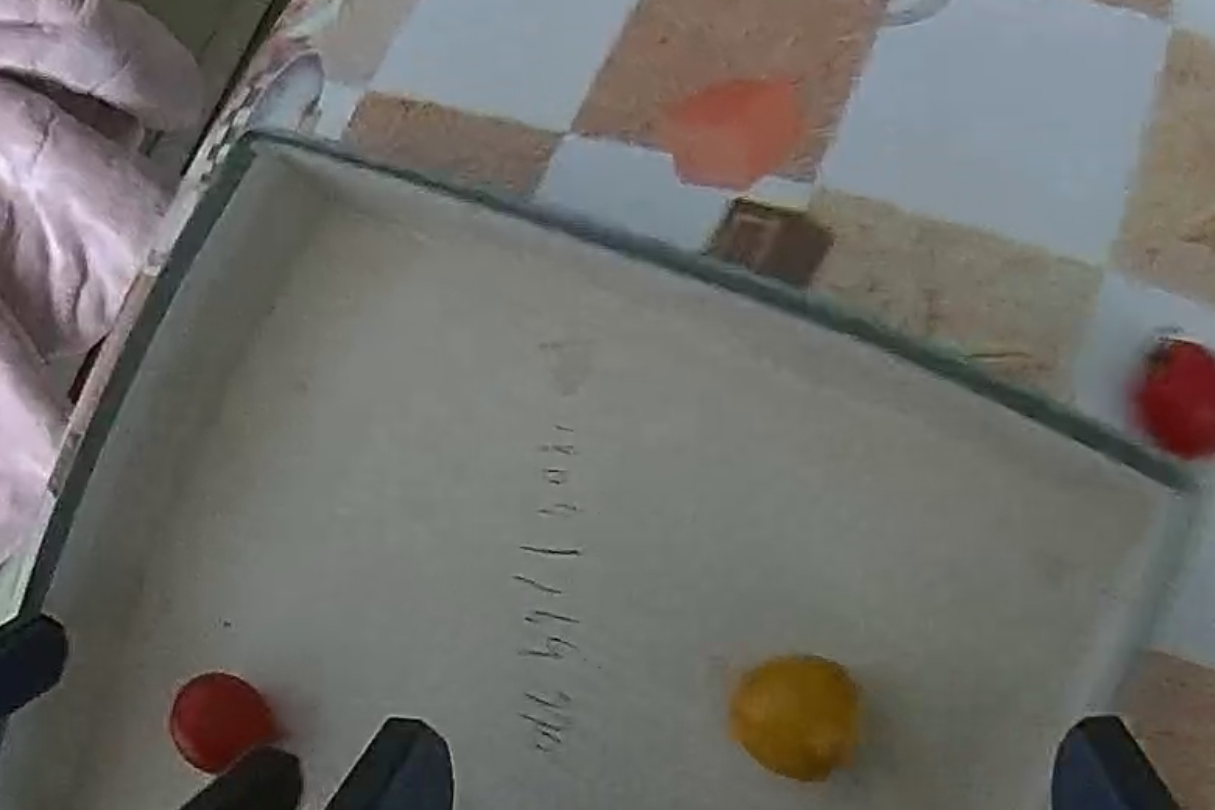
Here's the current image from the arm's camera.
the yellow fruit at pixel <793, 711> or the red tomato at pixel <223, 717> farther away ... The red tomato
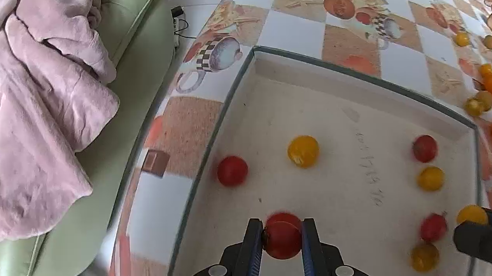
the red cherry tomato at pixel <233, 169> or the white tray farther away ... The white tray
